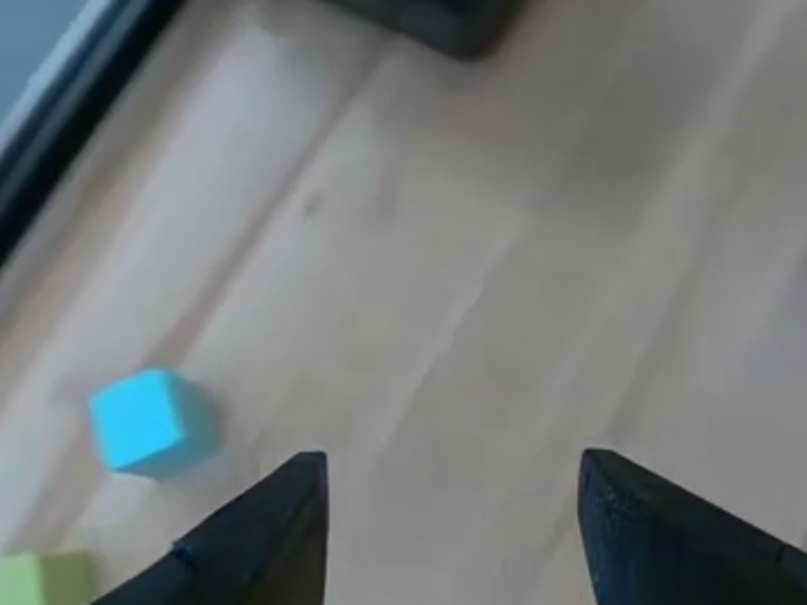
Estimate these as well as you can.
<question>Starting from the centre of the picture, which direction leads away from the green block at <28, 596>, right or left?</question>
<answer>right</answer>
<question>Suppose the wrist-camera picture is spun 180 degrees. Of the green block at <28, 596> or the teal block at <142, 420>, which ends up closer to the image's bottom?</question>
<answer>the teal block</answer>
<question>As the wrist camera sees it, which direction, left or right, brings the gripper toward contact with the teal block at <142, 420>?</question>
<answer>left</answer>
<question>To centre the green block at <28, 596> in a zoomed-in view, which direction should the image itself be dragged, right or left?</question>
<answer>right</answer>
